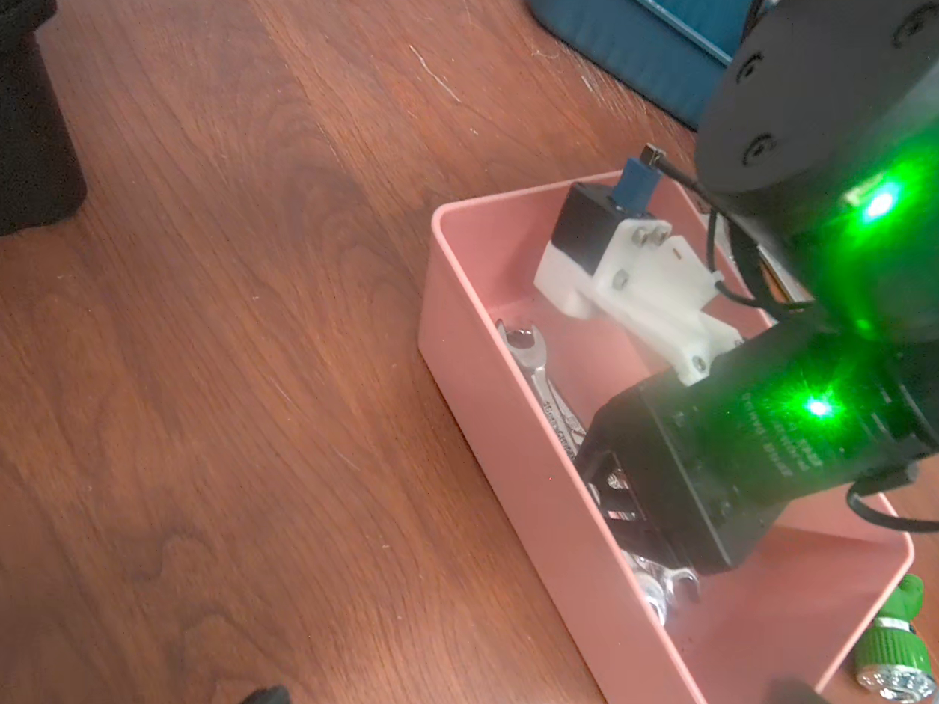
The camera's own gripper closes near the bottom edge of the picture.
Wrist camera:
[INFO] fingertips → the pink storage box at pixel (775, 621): 7.9 inches
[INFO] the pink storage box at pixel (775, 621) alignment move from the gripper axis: 4.7 inches right, 4.5 inches down
